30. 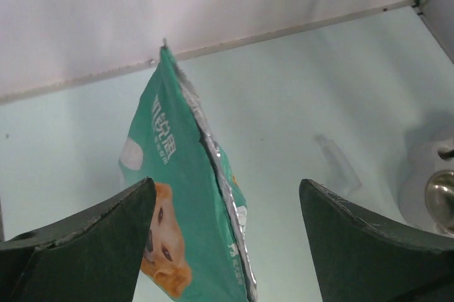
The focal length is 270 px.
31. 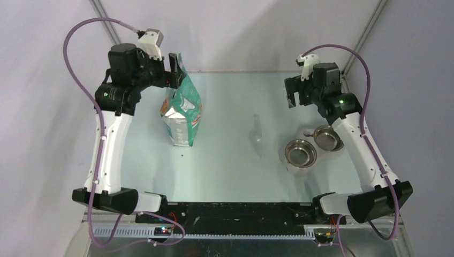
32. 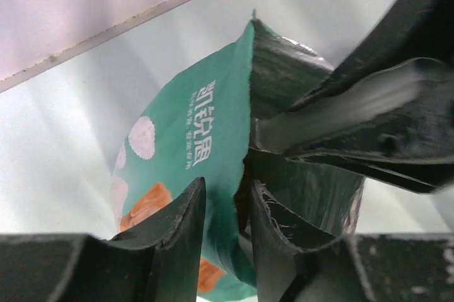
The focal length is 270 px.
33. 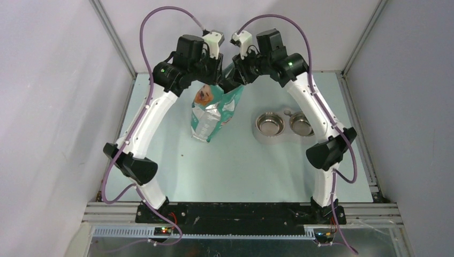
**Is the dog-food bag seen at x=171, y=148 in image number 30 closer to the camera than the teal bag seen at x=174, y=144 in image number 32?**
No.

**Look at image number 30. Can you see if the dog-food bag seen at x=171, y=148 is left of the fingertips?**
Yes.

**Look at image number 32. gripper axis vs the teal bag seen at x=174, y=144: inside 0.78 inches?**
No.

